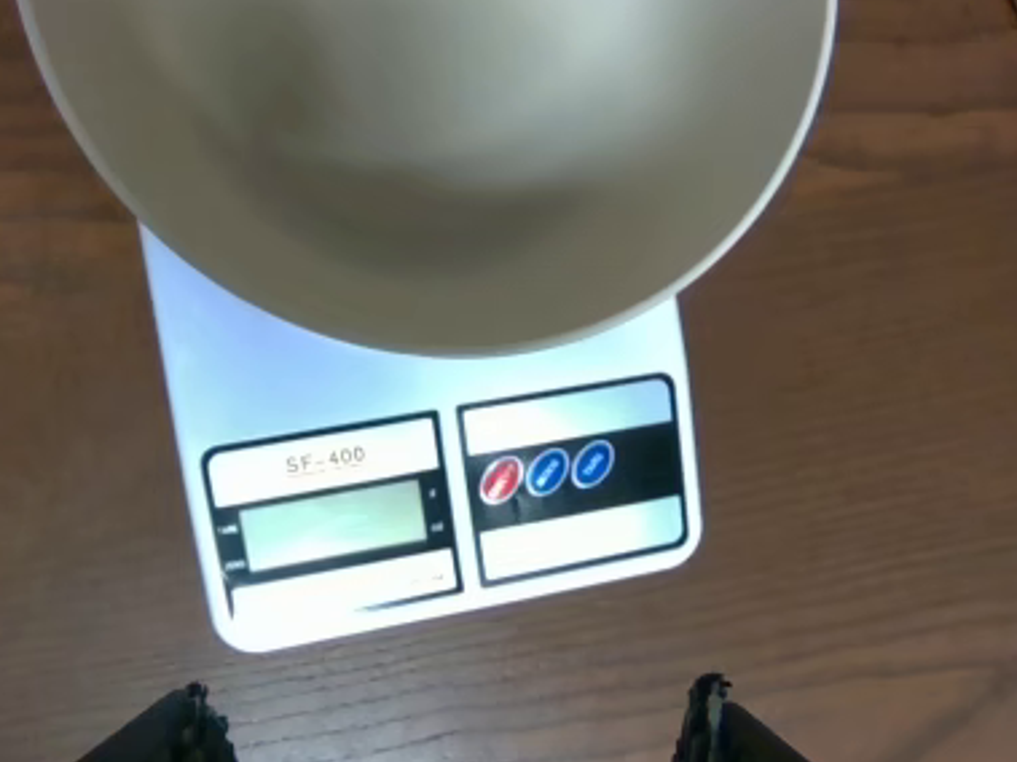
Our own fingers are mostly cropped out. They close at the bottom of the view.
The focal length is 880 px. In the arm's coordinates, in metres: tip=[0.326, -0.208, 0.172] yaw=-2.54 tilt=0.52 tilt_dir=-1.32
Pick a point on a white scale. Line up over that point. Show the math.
White scale: at (419, 489)
Going straight down, the gripper lands at: (346, 570)
Offset right in the image ≈ 0.020 m
Offset up in the image ≈ 0.024 m
Image right, in the arm's axes = (cos(yaw), sin(yaw)) = (cos(-2.54), sin(-2.54)) = (-0.824, -0.566)
Image up, in the arm's axes = (-sin(yaw), cos(yaw)) = (0.566, -0.824)
Move = offset right × image right + offset up × image up = 0.020 × (-0.824, -0.566) + 0.024 × (0.566, -0.824) = (-0.003, -0.031) m
Goal = tip + move = (0.326, -0.208) + (-0.003, -0.031) = (0.323, -0.239) m
Distance to move = √((-0.003)² + (-0.031)²) = 0.031 m
Already lined up (within 0.02 m)? 0.031 ≥ 0.02, so no
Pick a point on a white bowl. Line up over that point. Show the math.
White bowl: at (449, 146)
Going straight down, the gripper lands at: (346, 570)
Offset right in the image ≈ 0.024 m
Offset up in the image ≈ 0.117 m
Image right, in the arm's axes = (cos(yaw), sin(yaw)) = (cos(-2.54), sin(-2.54)) = (-0.824, -0.566)
Image up, in the arm's axes = (-sin(yaw), cos(yaw)) = (0.566, -0.824)
Move = offset right × image right + offset up × image up = 0.024 × (-0.824, -0.566) + 0.117 × (0.566, -0.824) = (0.046, -0.110) m
Goal = tip + move = (0.326, -0.208) + (0.046, -0.110) = (0.372, -0.318) m
Distance to move = √(0.046² + (-0.110)²) = 0.119 m
Already lined up (within 0.02 m)? 0.119 ≥ 0.02, so no
